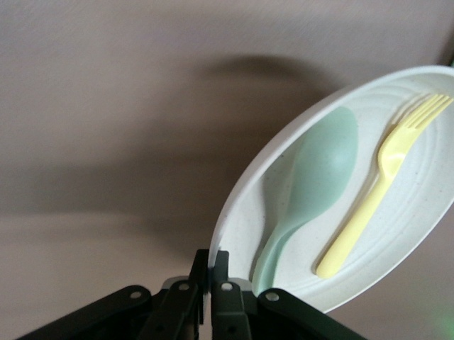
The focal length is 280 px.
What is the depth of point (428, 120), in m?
0.160
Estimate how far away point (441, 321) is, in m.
0.438
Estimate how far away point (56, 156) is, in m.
0.187
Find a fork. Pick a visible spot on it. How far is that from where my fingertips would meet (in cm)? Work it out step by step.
Where the fingertips would meet: pixel (212, 276), depth ~ 16.4 cm
Fork: pixel (375, 198), depth ~ 18.5 cm
Ahead = object depth - fingertip depth = 18.5 - 16.4 = 2.1 cm
Right of the fingertips ~ 11.0 cm
Down from the fingertips ~ -4.5 cm
Distance = sqrt(ahead**2 + right**2 + down**2) = sqrt(2.1**2 + 11.0**2 + (-4.5)**2) = 12.1 cm
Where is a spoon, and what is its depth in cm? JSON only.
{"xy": [312, 177], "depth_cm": 15.3}
